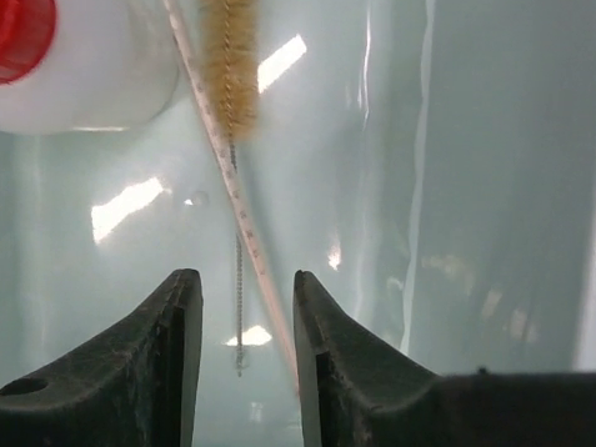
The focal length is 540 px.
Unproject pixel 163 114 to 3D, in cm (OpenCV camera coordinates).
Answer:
(-6.1, -4.9, 24.0)

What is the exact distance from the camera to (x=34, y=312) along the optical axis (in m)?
0.25

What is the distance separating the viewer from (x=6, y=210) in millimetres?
231

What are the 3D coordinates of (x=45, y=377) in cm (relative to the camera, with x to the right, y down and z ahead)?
(-3.6, 2.2, 7.6)

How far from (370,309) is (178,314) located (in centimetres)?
16.4

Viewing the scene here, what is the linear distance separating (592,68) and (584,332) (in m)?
0.06

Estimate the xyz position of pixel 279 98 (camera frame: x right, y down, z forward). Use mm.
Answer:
(-9, -56, 241)

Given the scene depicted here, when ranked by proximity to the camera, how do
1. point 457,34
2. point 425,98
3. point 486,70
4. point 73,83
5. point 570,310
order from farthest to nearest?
point 425,98 → point 457,34 → point 486,70 → point 73,83 → point 570,310

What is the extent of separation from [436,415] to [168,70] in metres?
0.21

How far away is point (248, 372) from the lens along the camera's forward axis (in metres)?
0.27

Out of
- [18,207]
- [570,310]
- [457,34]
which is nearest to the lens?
[570,310]

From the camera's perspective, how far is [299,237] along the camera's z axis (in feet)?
0.83

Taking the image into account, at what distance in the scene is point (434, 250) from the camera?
21.2 centimetres

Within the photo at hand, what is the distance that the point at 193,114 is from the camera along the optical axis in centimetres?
24.1

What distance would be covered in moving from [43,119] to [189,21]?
10.1 centimetres

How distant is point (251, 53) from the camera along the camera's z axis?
0.23 m

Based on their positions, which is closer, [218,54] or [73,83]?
[73,83]

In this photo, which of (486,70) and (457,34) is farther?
(457,34)

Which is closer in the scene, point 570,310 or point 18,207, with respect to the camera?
point 570,310

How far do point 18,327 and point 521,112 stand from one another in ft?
0.74

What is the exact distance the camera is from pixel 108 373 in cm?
7.6

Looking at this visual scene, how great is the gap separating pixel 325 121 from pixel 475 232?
9.7cm

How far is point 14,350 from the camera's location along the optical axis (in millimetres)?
242
